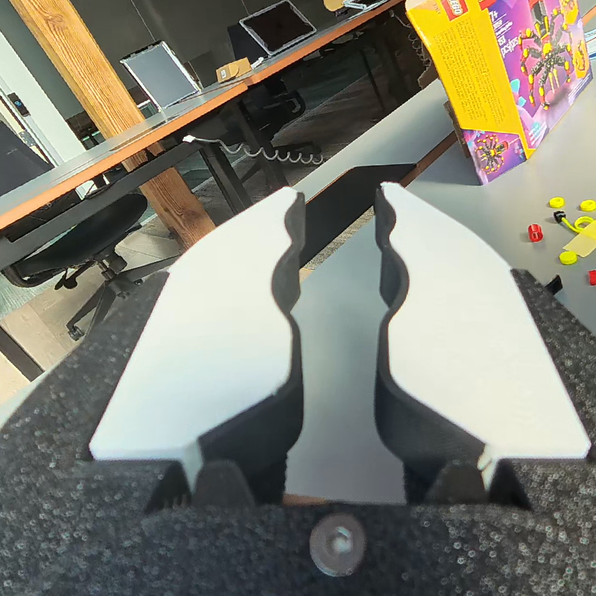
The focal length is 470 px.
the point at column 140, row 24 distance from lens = 3.43 m
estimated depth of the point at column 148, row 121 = 2.03 m
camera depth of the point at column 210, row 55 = 3.77 m
